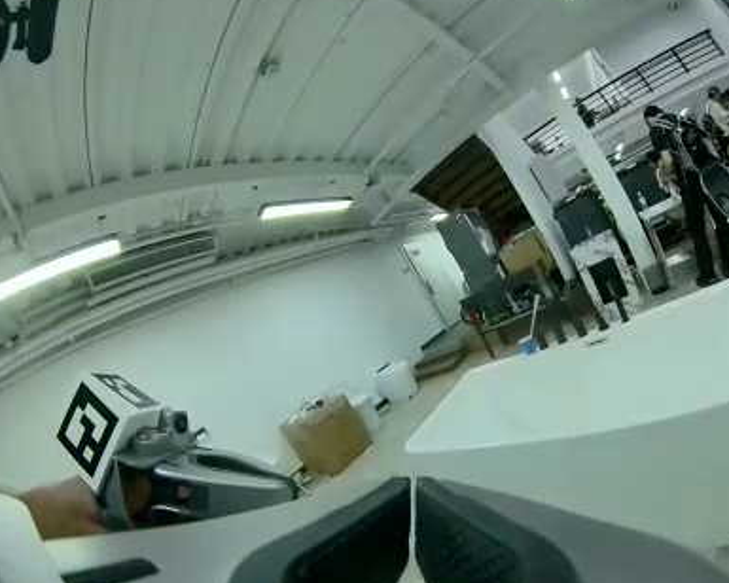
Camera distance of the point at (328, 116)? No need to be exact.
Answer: It's roughly 2.4 metres from the lens.
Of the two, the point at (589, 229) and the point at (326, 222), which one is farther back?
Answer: It's the point at (326, 222).
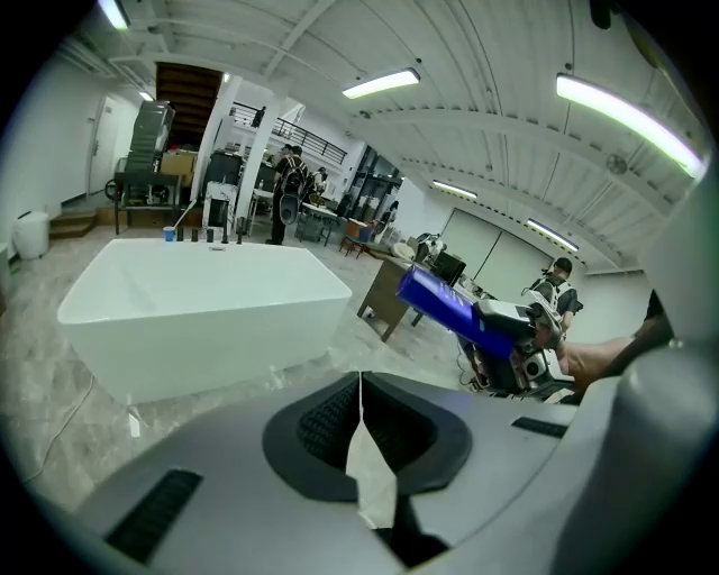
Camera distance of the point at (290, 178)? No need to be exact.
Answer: It's roughly 2.1 metres from the lens.
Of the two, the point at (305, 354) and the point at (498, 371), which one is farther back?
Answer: It's the point at (305, 354).
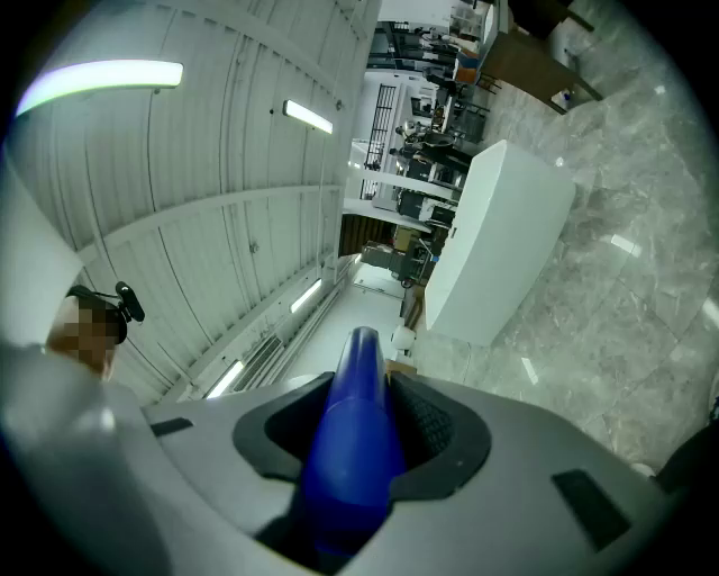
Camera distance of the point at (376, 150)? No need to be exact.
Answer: It's roughly 6.1 metres from the lens.
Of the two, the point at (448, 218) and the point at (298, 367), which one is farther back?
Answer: It's the point at (298, 367).
